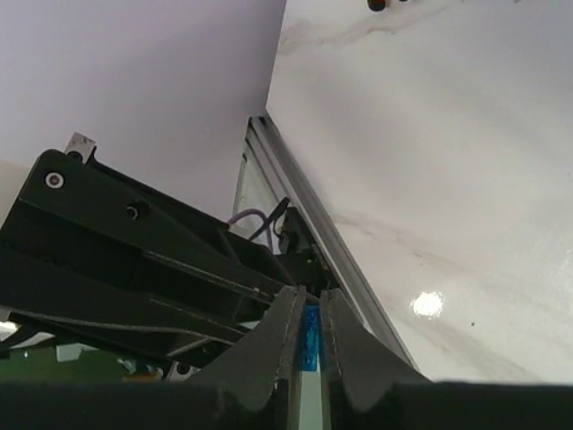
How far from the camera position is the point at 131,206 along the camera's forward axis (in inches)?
7.46

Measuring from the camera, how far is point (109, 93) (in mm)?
655

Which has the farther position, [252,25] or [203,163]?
[203,163]

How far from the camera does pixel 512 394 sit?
3.1cm

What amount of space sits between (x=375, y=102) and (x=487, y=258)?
7.33 inches

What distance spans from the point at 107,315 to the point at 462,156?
256mm

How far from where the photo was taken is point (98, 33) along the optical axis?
1.986ft

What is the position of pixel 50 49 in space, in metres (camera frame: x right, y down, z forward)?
(-0.277, -0.194, 0.605)

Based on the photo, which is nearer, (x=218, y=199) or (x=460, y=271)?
(x=460, y=271)

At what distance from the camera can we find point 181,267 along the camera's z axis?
18.1cm

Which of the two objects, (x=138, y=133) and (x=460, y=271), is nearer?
(x=460, y=271)

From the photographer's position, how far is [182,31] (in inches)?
24.69

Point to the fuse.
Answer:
(311,336)

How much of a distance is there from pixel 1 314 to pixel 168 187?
1.973 feet

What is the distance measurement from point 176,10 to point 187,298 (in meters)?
0.508

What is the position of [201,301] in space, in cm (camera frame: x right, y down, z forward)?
(-3.3, 3.4, 19.4)

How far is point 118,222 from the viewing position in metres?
0.185

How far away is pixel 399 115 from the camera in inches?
15.96
